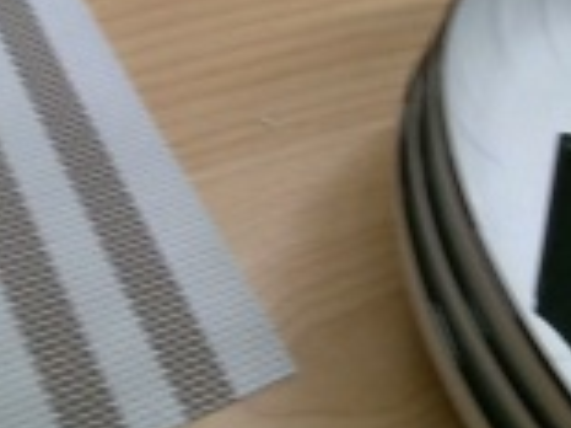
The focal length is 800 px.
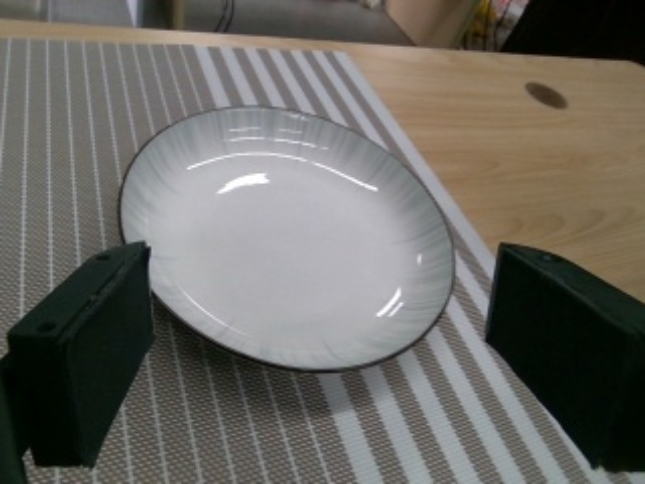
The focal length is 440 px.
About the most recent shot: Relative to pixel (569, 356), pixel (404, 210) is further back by 8 inches.
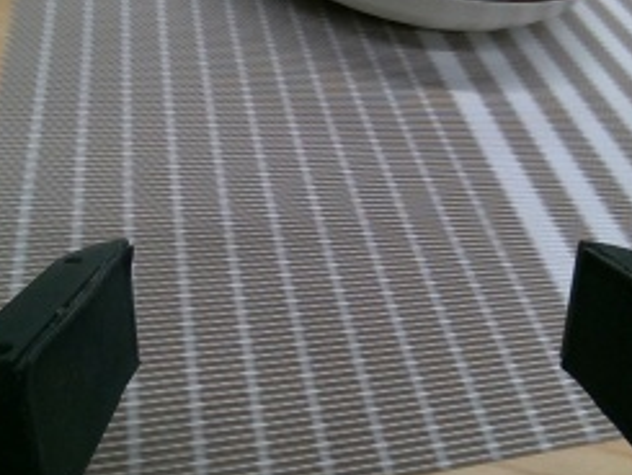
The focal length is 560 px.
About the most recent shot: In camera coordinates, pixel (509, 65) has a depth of 9 inches.
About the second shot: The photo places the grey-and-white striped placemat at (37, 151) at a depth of 10 inches.
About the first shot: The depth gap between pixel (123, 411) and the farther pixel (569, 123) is 2 inches.
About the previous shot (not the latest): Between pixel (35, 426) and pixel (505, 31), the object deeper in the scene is pixel (505, 31).
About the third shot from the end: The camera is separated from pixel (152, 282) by 7 inches.
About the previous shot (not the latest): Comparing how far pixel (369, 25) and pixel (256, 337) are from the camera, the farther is pixel (369, 25).
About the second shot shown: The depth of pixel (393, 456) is 8 inches.
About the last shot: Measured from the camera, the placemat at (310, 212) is 6 inches away.
